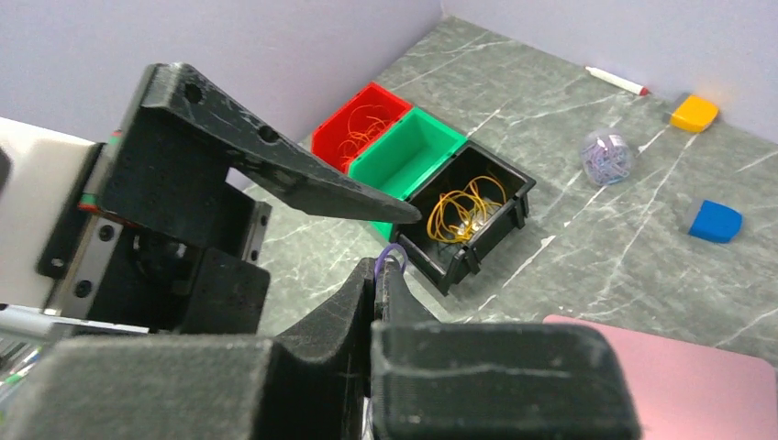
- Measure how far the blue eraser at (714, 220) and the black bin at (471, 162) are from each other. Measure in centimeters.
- Roughly 29.7 centimeters
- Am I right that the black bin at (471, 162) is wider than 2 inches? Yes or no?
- Yes
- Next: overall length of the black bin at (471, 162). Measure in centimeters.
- Roughly 18.2 centimeters
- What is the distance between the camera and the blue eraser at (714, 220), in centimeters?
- Roughly 45.7 centimeters
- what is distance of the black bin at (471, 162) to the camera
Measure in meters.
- Roughly 0.571 meters
